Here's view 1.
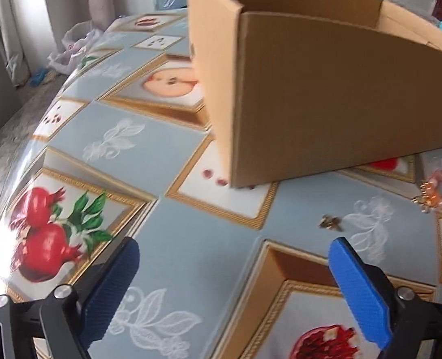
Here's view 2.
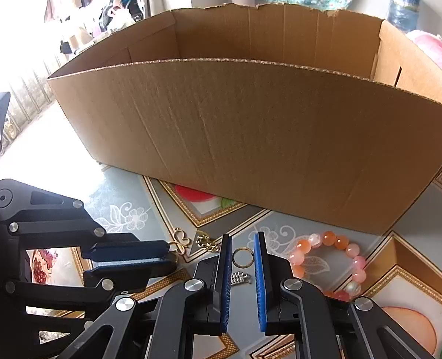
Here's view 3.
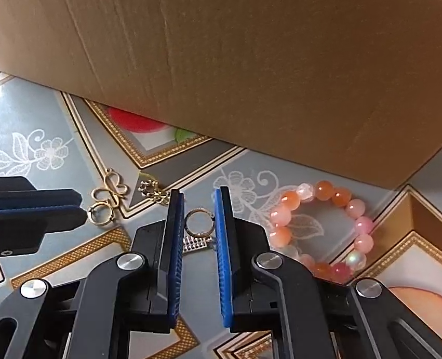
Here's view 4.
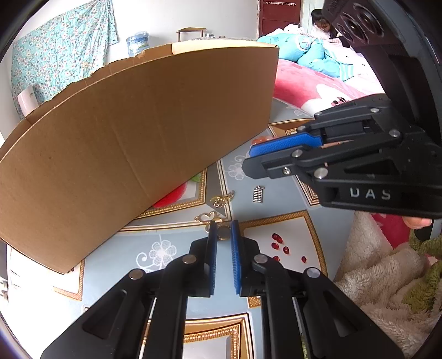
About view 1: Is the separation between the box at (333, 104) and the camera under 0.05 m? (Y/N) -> N
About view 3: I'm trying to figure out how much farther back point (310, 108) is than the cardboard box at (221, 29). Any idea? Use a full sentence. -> The front-to-back separation from the cardboard box at (221, 29) back to point (310, 108) is 0.02 m.
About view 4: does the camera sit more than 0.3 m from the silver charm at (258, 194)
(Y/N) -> N
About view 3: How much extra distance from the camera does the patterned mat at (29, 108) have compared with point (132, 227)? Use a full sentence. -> Subtracting the depth of point (132, 227) from that of the patterned mat at (29, 108) gives 0.03 m.
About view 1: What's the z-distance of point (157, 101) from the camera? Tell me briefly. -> In camera coordinates, point (157, 101) has a depth of 0.24 m.
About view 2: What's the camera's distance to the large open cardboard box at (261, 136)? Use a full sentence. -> From where the picture was taken, the large open cardboard box at (261, 136) is about 0.11 m away.
